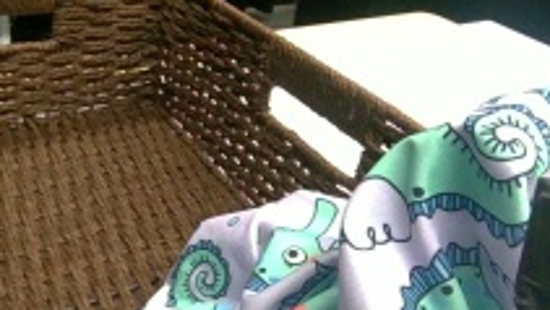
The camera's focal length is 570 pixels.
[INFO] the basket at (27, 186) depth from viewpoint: 35.3 centimeters
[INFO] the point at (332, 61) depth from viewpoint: 67.1 centimeters
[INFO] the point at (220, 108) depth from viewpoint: 39.7 centimeters
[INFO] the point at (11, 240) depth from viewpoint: 31.0 centimeters
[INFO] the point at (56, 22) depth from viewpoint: 38.8 centimeters
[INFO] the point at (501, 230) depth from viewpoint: 15.8 centimeters
